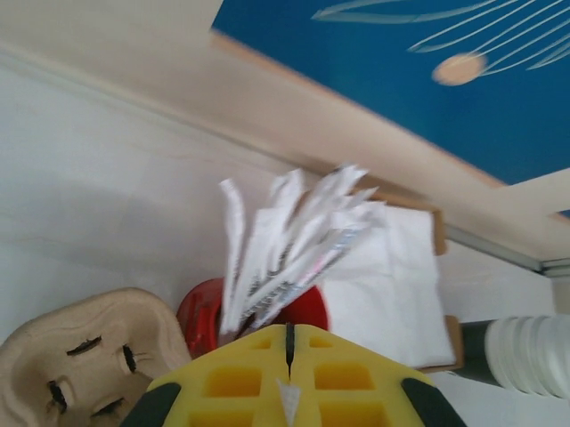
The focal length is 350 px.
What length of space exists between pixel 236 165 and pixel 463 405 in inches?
18.04

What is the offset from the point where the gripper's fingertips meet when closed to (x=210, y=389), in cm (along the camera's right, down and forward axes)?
(-1.5, -0.2, -2.9)

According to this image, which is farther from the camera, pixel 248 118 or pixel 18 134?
pixel 248 118

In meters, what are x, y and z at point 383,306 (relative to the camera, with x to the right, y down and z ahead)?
(0.113, 0.108, 0.405)

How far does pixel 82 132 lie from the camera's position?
0.331m

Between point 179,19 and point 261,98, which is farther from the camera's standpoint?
point 261,98

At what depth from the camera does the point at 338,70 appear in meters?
0.306

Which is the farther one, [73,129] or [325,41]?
[73,129]

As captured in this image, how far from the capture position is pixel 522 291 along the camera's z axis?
25.50 inches

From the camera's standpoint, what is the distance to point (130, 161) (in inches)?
13.66

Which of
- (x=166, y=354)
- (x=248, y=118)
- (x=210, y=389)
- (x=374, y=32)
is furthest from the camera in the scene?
(x=248, y=118)

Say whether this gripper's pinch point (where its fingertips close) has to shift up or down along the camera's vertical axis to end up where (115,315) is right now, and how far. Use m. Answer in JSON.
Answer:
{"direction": "down", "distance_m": 0.032}

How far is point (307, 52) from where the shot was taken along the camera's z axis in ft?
0.952

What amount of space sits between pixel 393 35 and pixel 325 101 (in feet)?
0.308

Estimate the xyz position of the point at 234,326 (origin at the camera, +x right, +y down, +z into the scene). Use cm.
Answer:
(-3.5, 7.9, 24.4)

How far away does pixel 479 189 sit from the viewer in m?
0.476

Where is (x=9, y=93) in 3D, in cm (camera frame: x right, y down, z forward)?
(-24.6, -10.6, 30.9)

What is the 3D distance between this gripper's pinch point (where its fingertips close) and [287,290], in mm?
170

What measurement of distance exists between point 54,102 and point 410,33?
31.9cm

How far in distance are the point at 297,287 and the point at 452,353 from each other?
0.964 feet

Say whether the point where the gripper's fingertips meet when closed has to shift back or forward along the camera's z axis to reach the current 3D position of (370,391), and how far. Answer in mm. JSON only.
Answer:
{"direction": "back", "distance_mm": 34}

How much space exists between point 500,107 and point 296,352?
1.137 ft

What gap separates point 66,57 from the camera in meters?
0.323

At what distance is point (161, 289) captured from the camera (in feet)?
1.082

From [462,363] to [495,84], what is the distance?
32.6 centimetres

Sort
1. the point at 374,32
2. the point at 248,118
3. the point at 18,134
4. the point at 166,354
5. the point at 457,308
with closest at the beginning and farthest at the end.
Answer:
the point at 166,354, the point at 374,32, the point at 18,134, the point at 248,118, the point at 457,308

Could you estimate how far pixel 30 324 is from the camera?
197mm
